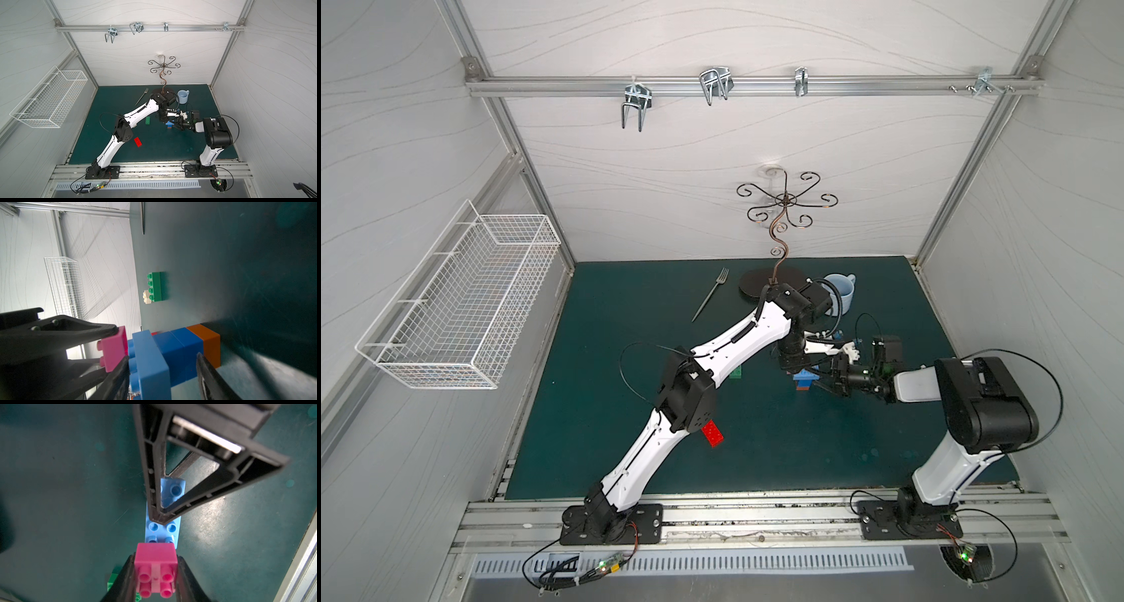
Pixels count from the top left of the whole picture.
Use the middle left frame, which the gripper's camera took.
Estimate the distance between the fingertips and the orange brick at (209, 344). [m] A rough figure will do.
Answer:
About 0.04 m
